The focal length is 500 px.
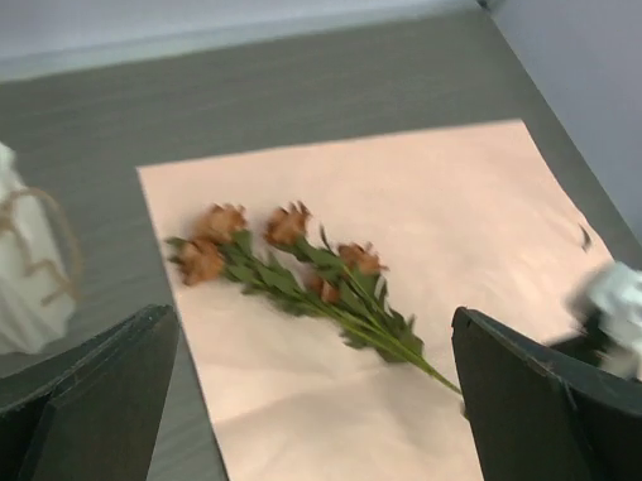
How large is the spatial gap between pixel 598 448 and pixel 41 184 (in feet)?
1.668

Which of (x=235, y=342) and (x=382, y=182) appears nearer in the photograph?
(x=235, y=342)

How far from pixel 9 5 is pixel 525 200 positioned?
629 mm

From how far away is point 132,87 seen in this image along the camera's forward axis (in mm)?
546

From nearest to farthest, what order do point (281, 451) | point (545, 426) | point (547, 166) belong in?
point (545, 426) → point (281, 451) → point (547, 166)

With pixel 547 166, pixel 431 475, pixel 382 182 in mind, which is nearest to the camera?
pixel 431 475

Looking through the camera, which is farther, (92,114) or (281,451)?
(92,114)

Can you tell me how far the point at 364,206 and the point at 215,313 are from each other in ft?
0.713

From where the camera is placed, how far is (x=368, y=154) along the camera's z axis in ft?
2.025

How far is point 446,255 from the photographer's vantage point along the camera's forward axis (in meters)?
0.592

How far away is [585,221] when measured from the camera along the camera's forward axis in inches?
26.87

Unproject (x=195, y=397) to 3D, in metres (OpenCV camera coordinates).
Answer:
(-0.112, 0.139, 0.437)

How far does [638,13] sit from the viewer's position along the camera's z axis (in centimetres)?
67.7

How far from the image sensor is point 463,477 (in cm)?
48.8

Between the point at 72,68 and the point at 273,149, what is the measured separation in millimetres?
229

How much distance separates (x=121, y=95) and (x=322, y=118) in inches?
9.12

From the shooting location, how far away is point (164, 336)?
13.6 centimetres

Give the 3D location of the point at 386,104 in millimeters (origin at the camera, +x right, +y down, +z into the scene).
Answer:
(87, -182, 666)

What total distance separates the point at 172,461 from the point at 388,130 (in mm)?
457

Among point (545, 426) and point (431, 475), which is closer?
point (545, 426)

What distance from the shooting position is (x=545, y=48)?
802mm

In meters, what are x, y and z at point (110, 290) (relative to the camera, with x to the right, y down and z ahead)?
(-0.191, 0.046, 0.451)

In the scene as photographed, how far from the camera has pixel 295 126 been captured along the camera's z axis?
598 millimetres
